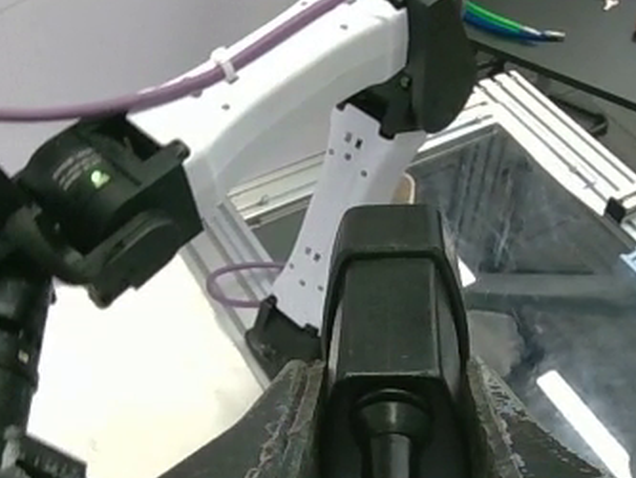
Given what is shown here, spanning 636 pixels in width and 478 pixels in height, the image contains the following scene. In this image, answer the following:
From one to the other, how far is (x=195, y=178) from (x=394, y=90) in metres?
0.172

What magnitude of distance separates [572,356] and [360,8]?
494mm

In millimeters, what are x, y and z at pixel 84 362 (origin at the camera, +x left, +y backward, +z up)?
(240, -797, -129)

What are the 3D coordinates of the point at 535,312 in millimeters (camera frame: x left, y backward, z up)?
(-250, -837, -84)

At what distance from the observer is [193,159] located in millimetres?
404

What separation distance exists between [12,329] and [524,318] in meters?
0.599

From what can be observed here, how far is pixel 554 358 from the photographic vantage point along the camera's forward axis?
2.604 ft

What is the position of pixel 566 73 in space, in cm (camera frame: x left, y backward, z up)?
(-38.8, -115.2, 25.8)

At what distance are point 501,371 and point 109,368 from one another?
411 mm

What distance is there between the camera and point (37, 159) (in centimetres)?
40.3

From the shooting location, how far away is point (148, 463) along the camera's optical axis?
719 mm

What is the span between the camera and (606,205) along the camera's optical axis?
937 mm

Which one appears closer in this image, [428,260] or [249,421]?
[249,421]

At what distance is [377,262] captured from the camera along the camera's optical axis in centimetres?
14.3

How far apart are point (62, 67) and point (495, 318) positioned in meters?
0.514

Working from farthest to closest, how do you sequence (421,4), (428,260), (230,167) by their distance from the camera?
(421,4)
(230,167)
(428,260)

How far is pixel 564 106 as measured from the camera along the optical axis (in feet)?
3.748

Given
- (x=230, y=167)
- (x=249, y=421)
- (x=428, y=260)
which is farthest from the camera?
(x=230, y=167)

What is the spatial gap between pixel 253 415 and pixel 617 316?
2.650ft

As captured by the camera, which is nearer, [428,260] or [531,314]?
[428,260]

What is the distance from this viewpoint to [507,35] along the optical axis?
1.222 metres

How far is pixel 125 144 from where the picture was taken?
41.0 centimetres

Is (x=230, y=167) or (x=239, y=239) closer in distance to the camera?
(x=230, y=167)
